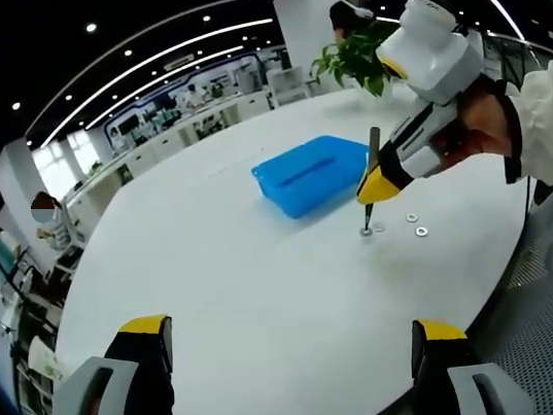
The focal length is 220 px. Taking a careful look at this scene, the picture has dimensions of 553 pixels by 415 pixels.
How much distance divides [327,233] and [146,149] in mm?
2622

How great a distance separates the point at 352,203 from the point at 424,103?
177 mm

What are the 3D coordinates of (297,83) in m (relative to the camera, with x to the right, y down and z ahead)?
(0.237, -1.611, 2.498)

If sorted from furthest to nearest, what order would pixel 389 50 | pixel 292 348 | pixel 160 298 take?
1. pixel 160 298
2. pixel 292 348
3. pixel 389 50

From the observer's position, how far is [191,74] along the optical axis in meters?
4.32

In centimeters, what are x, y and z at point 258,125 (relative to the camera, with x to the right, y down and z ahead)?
(-7.6, -34.0, 85.3)

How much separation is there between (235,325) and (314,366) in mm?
92

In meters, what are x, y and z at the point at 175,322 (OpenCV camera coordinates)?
(-0.127, 0.139, 0.219)

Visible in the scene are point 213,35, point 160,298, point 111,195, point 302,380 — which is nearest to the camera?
point 302,380

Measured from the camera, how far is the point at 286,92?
2522 mm

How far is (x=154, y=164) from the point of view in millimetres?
2295

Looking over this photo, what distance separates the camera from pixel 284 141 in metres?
0.58

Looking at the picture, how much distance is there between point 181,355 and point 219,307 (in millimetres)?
76

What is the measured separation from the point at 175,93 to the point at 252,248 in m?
5.58

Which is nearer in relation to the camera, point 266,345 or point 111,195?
point 266,345

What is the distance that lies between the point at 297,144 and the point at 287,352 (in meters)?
0.48

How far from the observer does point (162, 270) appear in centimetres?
30.6

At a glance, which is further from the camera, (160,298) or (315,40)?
(315,40)

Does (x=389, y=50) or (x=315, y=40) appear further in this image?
(x=315, y=40)

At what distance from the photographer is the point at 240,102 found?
241.4 cm

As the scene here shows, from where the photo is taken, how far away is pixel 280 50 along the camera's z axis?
14.802 ft

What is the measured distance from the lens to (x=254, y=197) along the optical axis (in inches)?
15.32

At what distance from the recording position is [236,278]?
0.824 feet
